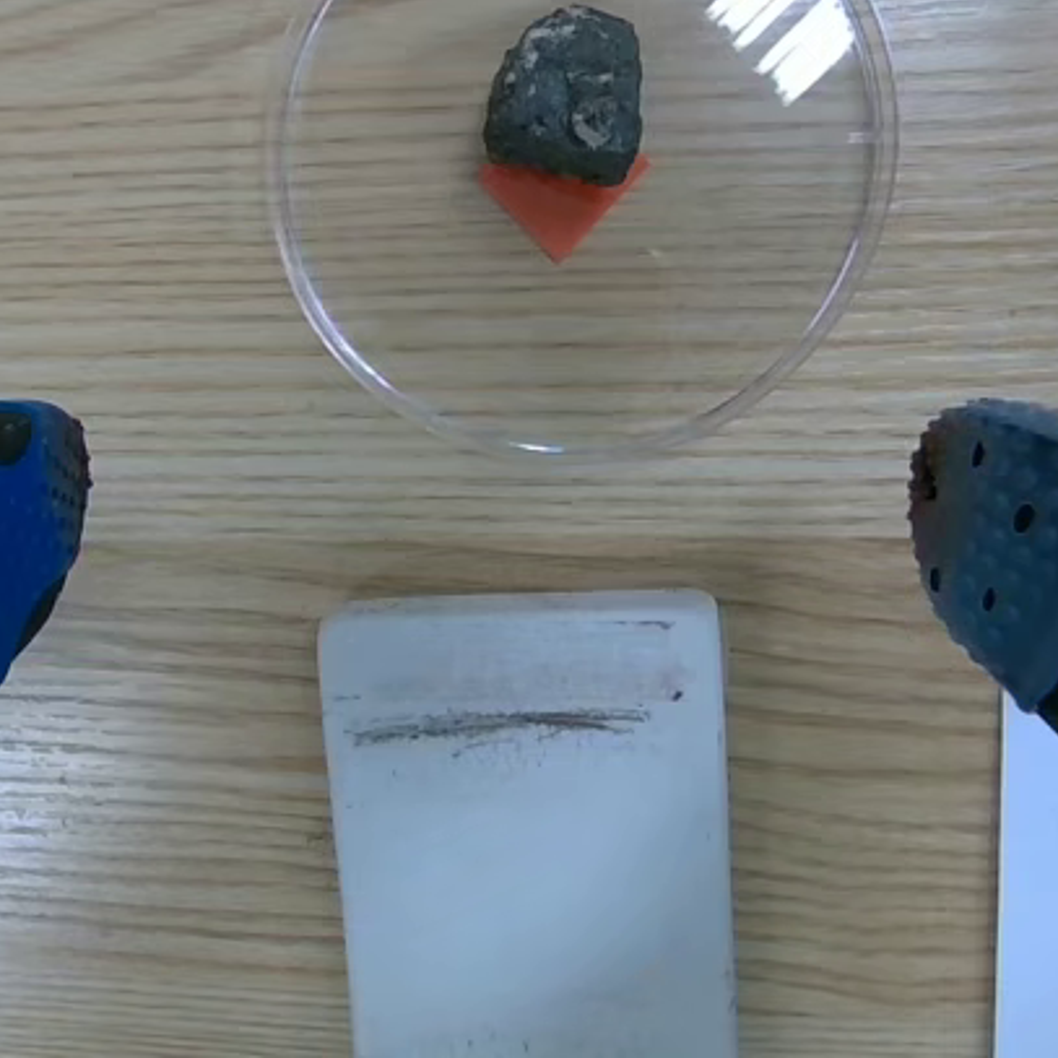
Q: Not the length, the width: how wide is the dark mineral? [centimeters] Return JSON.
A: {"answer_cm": 2.0}
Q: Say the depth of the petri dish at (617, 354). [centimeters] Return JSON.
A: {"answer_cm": 16.1}
